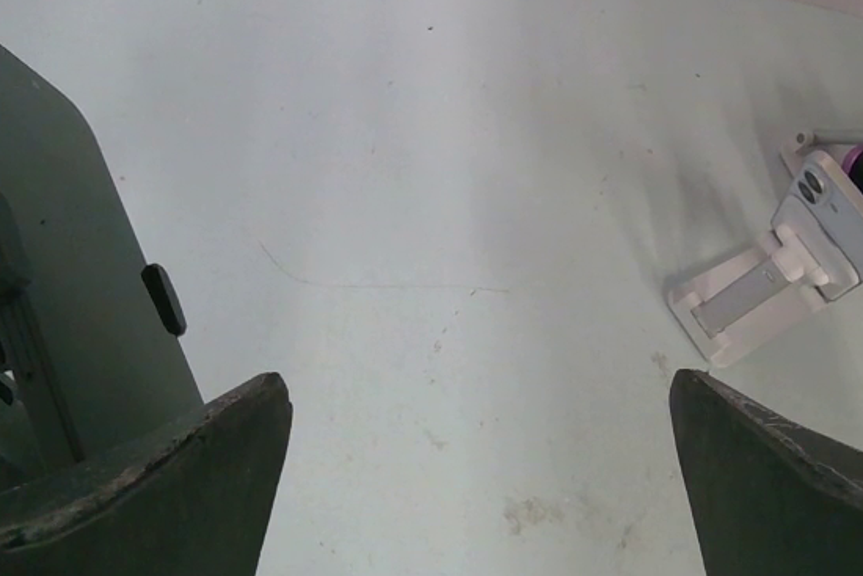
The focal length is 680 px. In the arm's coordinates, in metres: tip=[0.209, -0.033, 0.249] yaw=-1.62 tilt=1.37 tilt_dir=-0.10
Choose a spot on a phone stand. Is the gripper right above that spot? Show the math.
Phone stand: at (827, 245)
Going straight down, the gripper lands at: (360, 542)
Gap right in the image ≈ 0.244 m
Gap up in the image ≈ 0.154 m
Image right, in the arm's axes = (cos(yaw), sin(yaw)) = (cos(-1.62), sin(-1.62)) = (-0.049, -0.999)
Image up, in the arm's axes = (-sin(yaw), cos(yaw)) = (0.999, -0.049)
Move = gap right × image right + gap up × image up = 0.244 × (-0.049, -0.999) + 0.154 × (0.999, -0.049) = (0.142, -0.251) m
New position = tip + move = (0.209, -0.033) + (0.142, -0.251) = (0.351, -0.284) m
Distance to move = √(0.142² + (-0.251)²) = 0.288 m
Lined up (within 0.02 m)? 0.288 ≥ 0.02, so no
